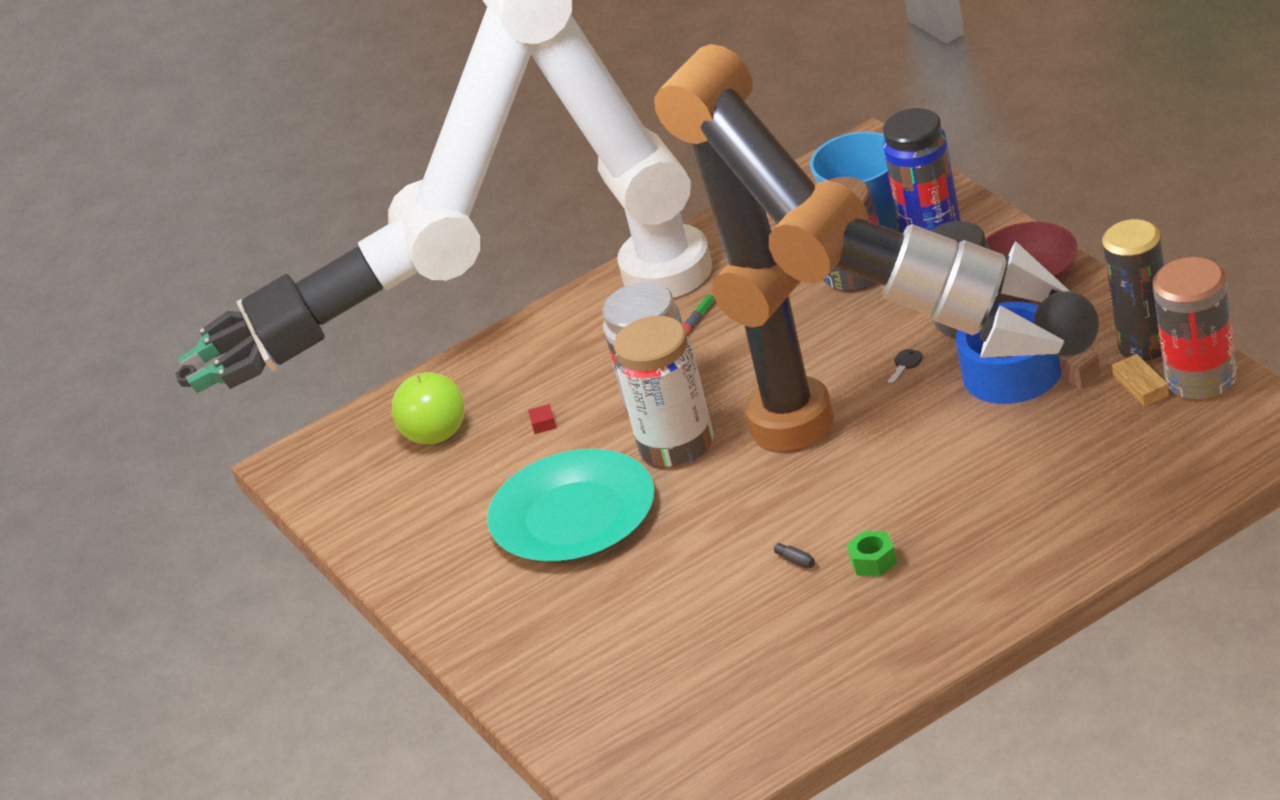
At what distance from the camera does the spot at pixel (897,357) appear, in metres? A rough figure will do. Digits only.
3.2
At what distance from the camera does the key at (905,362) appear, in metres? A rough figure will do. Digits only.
3.2
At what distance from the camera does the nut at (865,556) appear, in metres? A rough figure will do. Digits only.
3.0
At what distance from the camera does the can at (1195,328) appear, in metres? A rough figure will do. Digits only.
3.0
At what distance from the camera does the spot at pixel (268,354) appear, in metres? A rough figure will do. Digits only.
3.2
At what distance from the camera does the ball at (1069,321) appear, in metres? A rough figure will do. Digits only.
2.9
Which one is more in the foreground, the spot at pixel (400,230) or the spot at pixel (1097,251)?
spot at pixel (400,230)
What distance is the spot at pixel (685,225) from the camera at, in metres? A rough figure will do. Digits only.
3.4
